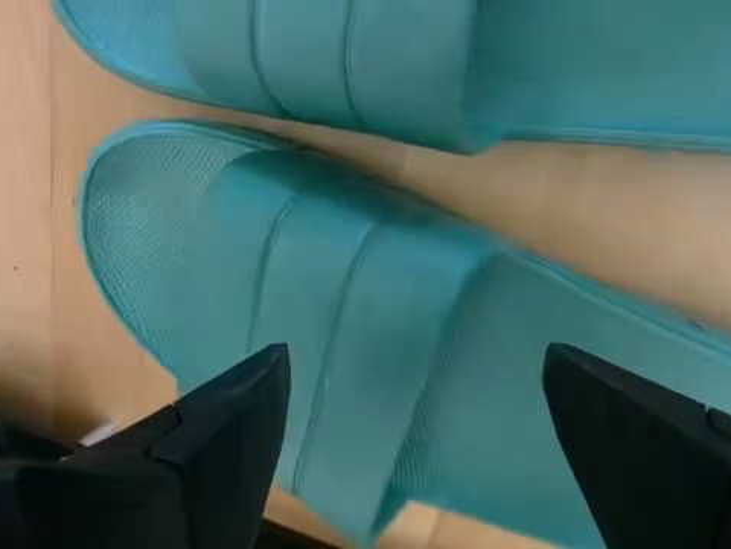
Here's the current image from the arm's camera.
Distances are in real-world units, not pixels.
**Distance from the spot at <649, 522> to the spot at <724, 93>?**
0.102 meters

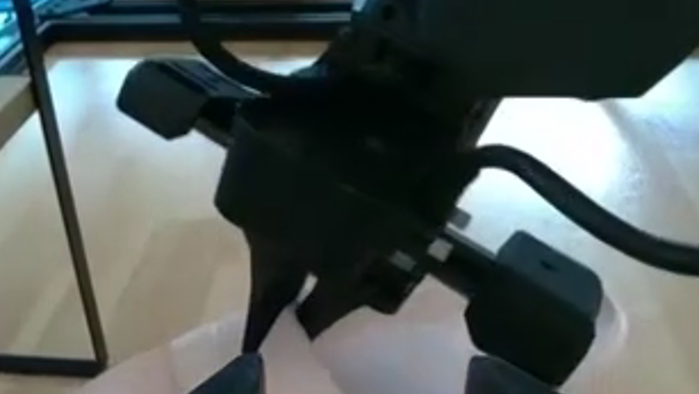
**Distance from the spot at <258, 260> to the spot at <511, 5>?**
0.141 meters

